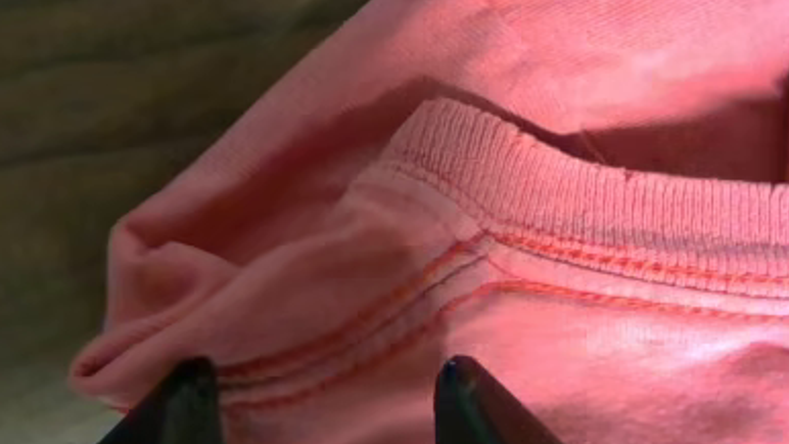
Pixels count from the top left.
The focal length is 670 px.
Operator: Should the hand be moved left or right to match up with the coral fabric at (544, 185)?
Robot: right
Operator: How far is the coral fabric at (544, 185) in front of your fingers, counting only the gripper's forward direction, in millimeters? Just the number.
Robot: 18
